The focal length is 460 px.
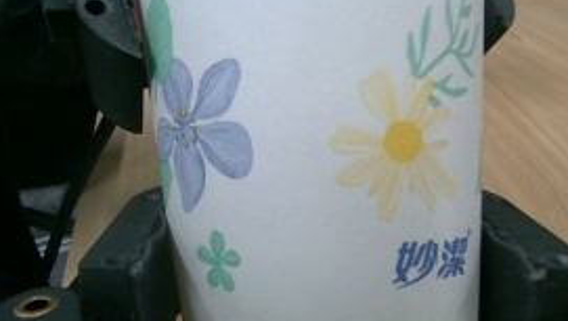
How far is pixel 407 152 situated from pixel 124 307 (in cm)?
4.6

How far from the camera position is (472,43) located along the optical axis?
0.227 ft

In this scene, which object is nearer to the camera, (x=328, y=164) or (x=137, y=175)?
(x=328, y=164)

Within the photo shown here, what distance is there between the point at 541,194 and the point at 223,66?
10.45 inches

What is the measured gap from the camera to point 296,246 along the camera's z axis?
0.211ft

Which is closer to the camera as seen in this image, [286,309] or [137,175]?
[286,309]

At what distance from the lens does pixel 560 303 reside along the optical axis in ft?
0.21

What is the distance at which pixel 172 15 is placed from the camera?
0.07 meters

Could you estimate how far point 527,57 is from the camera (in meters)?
0.39

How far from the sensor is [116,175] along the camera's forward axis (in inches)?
14.85

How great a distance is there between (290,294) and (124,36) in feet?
0.20

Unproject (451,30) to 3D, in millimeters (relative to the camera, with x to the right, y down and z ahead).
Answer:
(23, -18, 65)

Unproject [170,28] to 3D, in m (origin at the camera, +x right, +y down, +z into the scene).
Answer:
(-0.016, -0.019, 0.067)

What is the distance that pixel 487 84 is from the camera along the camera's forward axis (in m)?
0.37

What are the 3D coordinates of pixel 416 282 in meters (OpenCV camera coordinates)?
(0.020, 0.018, 0.067)

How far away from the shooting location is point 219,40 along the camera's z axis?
0.207 feet

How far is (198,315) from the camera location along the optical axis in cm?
7.4

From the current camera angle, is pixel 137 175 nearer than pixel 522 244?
No

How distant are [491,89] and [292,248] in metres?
0.35

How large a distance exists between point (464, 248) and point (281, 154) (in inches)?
1.30
